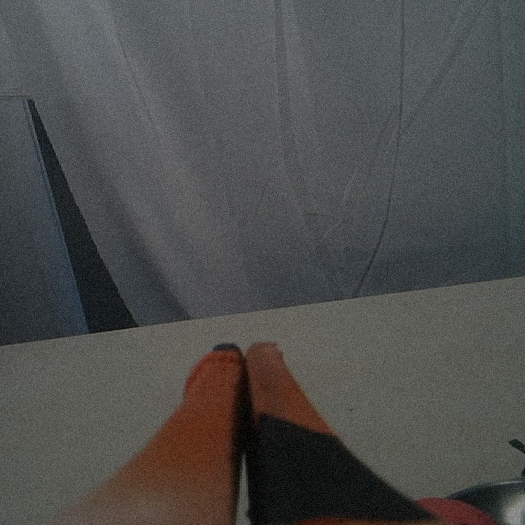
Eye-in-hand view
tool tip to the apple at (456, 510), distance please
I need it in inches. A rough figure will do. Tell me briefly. Estimated at 11in.
